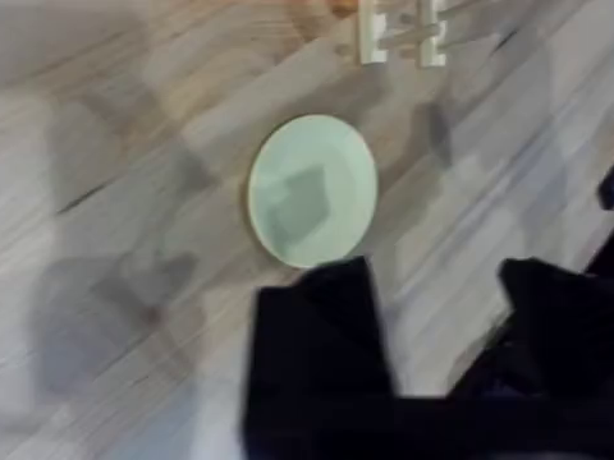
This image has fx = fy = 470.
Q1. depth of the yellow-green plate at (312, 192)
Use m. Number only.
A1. 0.353

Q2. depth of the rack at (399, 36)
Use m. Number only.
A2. 0.370

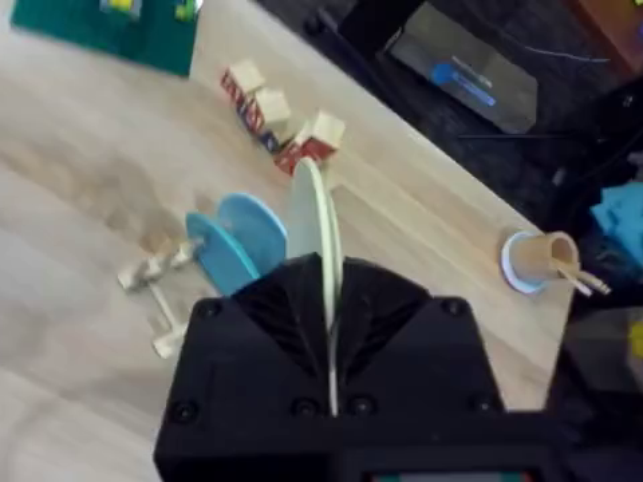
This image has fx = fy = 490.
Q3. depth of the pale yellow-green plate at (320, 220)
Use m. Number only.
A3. 0.191

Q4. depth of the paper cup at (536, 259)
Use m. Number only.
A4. 0.600

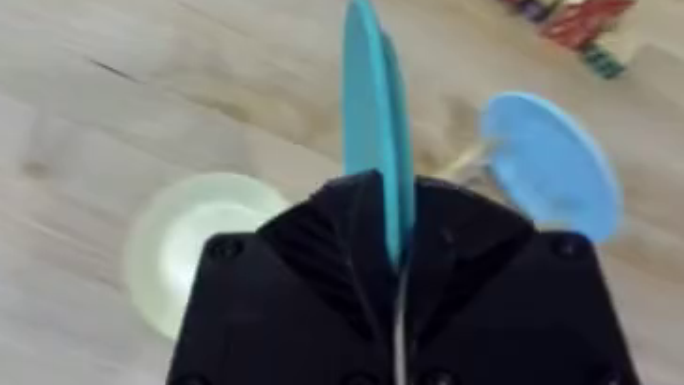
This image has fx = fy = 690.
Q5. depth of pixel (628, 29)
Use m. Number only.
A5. 0.493

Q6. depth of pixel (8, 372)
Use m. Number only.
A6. 0.455

